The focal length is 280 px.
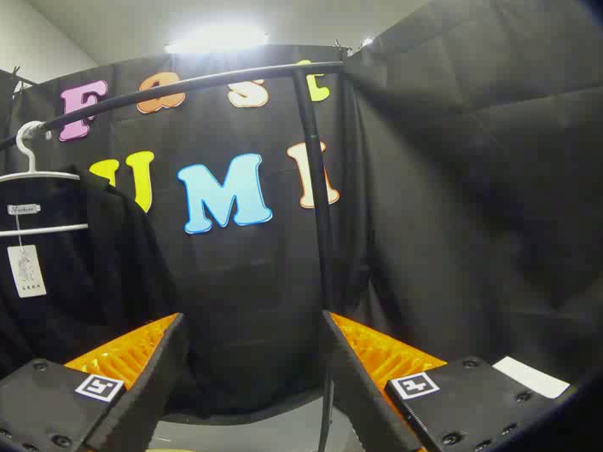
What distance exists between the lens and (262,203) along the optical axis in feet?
3.494

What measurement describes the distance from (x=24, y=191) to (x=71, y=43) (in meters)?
3.102

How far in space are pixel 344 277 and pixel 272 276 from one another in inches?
12.29

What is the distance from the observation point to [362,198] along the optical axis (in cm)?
112.3

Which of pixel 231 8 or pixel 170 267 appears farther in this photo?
pixel 231 8

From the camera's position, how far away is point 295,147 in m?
1.102

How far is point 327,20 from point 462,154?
245.2cm

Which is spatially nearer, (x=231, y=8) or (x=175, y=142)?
(x=175, y=142)

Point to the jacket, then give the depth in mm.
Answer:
(63, 290), 301 mm

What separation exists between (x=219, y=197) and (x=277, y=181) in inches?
9.59

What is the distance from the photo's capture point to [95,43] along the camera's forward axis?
1.666 m

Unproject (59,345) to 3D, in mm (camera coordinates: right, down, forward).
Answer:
(-386, 250, 279)

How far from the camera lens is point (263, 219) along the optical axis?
1065 mm

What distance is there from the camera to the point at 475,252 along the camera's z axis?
2.401 ft

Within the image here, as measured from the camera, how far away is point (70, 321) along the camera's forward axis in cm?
30.3

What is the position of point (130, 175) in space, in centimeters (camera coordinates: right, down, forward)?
(-69.8, -22.8, 94.5)

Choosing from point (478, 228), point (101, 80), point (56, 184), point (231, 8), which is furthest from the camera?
point (231, 8)

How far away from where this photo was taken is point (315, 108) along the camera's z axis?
44.07 inches
